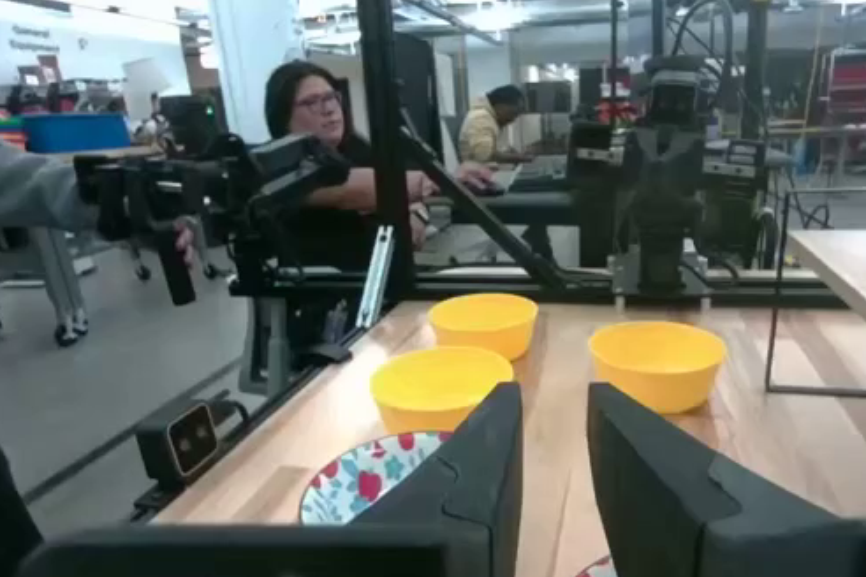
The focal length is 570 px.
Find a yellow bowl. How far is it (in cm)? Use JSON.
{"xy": [650, 345], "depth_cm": 55.5}
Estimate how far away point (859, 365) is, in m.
0.56
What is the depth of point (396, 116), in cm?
74.3
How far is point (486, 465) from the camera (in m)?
0.07
